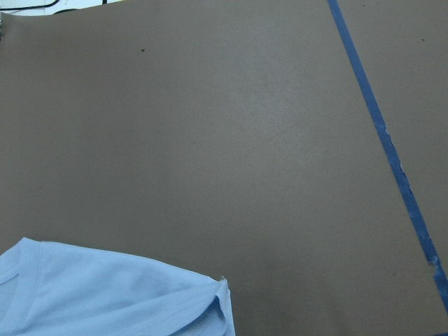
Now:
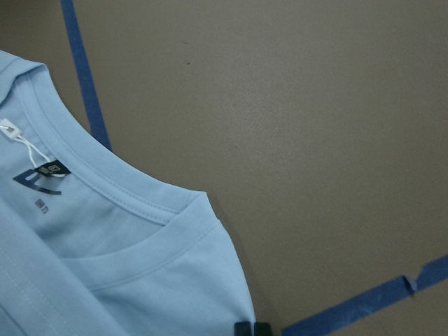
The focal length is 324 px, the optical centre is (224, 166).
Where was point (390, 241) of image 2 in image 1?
out of view
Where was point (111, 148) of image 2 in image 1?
out of view
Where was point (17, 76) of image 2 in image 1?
out of view
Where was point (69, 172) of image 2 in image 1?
out of view
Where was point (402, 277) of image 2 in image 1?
out of view
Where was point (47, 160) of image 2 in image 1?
out of view
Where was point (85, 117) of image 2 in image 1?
out of view
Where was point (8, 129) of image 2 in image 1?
out of view
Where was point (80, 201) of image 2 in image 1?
out of view
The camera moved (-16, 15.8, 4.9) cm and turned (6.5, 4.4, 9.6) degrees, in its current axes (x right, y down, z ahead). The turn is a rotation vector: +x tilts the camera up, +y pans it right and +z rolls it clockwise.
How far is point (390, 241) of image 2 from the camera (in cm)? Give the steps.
Same point in image 1: out of view, so can't triangulate
Depth by eye ~ 17.2 cm
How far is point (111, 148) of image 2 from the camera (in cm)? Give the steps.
Same point in image 1: out of view, so can't triangulate
Depth by eye ~ 21.0 cm
